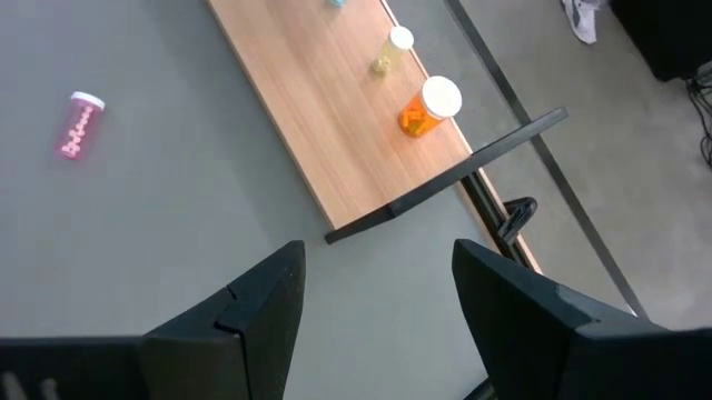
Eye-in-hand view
Q1. Estimate the camera's range to the pink bottle seen at 87,106. (Unit: millimeters) No need to be exact. Number only.
A1. 353

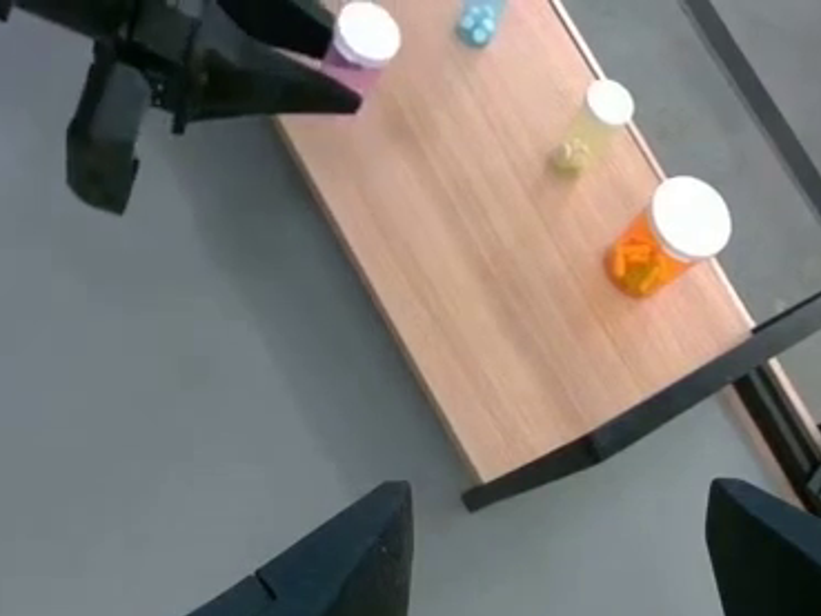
Q2. Estimate the camera's range to the orange bottle seen at 675,236. (Unit: millimeters) No need to be exact. Number only.
A2. 361

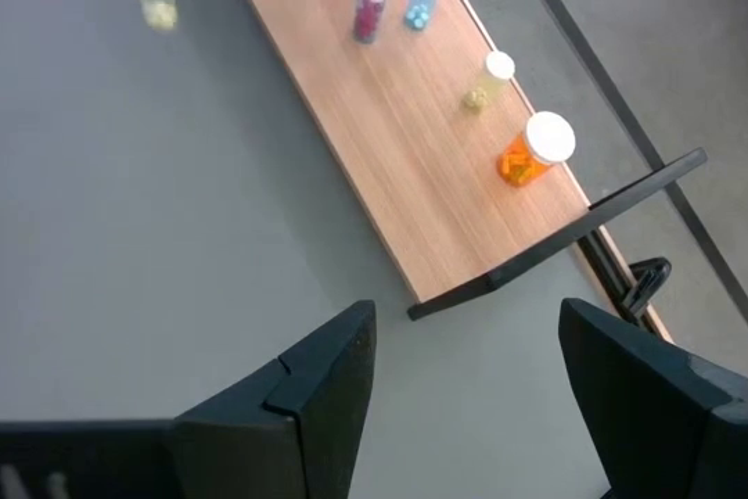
Q3. Estimate the camera's range to the pale yellow bottle seen at 499,68. (Unit: millimeters) No need to be exact. Number only.
A3. 376

